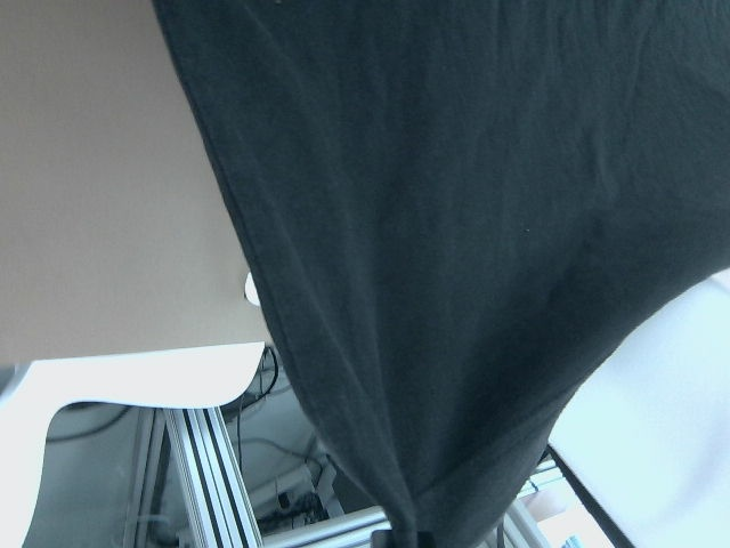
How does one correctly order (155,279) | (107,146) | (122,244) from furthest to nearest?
(155,279) → (122,244) → (107,146)

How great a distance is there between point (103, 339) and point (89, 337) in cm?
1.2

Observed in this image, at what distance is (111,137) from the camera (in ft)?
1.16

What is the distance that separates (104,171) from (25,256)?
9.0cm

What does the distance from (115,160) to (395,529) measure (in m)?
0.32

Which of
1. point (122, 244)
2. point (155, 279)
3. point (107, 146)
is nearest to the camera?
point (107, 146)

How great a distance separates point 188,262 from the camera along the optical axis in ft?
1.53

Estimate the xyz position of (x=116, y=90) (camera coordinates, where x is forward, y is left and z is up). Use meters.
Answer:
(0.333, 0.156, 0.117)

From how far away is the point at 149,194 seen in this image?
0.40 m

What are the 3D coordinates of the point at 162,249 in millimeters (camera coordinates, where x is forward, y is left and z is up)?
(441, 169, 23)

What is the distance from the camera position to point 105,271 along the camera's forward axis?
1.412ft

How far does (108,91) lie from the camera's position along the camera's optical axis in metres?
0.33

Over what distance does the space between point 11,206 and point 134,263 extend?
0.11m

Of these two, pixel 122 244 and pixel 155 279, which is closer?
pixel 122 244

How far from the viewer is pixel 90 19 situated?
11.78 inches

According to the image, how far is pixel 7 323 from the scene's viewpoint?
1.382ft

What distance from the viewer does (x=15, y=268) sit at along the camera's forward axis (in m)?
0.39

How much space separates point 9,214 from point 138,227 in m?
0.09

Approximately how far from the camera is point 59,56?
0.30 meters

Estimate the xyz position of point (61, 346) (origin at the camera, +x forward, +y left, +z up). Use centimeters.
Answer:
(46.6, 26.8, -6.1)

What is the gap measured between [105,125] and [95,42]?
54 mm

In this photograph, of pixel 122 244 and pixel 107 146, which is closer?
pixel 107 146
